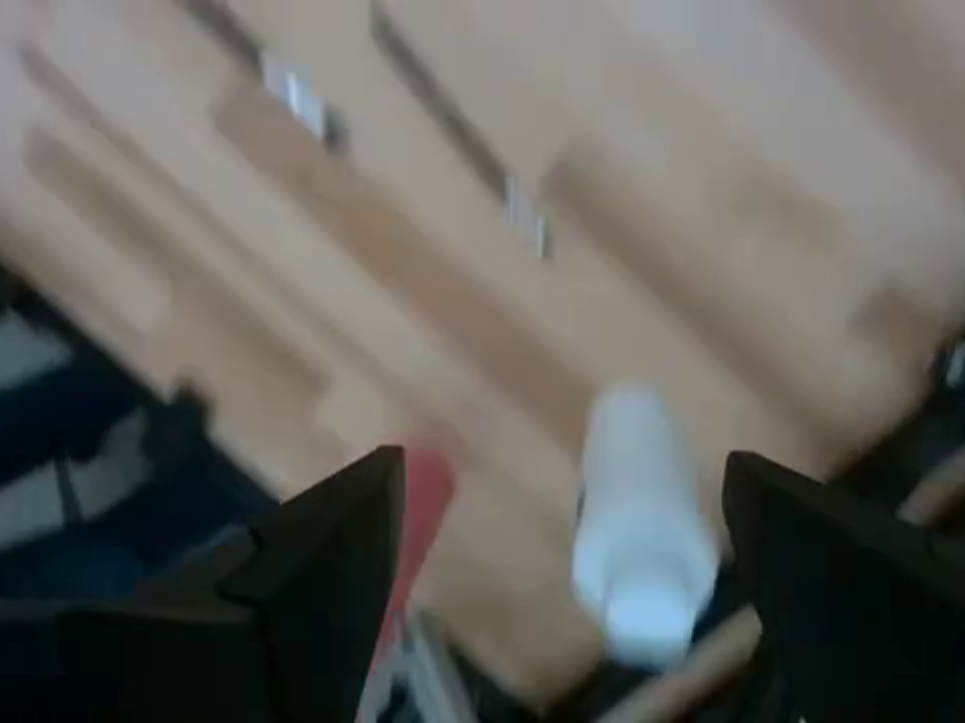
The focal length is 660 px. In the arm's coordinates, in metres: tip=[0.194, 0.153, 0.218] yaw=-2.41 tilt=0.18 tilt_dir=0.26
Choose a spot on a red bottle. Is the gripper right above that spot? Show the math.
Red bottle: at (425, 511)
Spot straight below the gripper: (600, 278)
Error right in the picture ~ -0.080 m
Error up in the picture ~ -0.110 m
Picture right, in the arm's axes = (cos(yaw), sin(yaw)) = (cos(-2.41), sin(-2.41)) = (-0.744, -0.668)
Picture up, in the arm's axes = (-sin(yaw), cos(yaw)) = (0.668, -0.744)
Move = error right * picture right + error up * picture up = -0.080 * (-0.744, -0.668) + (-0.110) * (0.668, -0.744) = (-0.014, 0.135) m
Target = tip + move = (0.194, 0.153) + (-0.014, 0.135) = (0.180, 0.288) m
Length of the move = sqrt((-0.014)**2 + 0.135**2) = 0.136 m
Lined up (within 0.02 m)? 0.136 >= 0.02, so no
